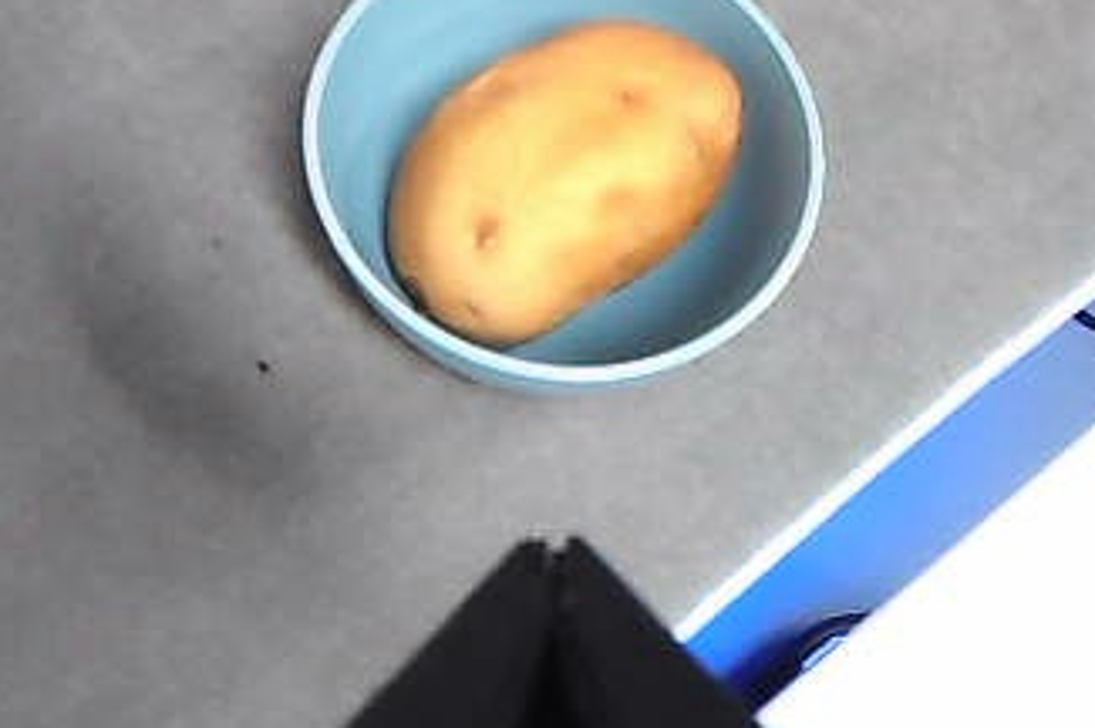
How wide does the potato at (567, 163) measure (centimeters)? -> That'd be about 6.3 cm.
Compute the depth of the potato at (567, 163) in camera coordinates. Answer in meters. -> Close to 0.354 m.
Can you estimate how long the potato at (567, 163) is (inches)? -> Approximately 3.7 in.
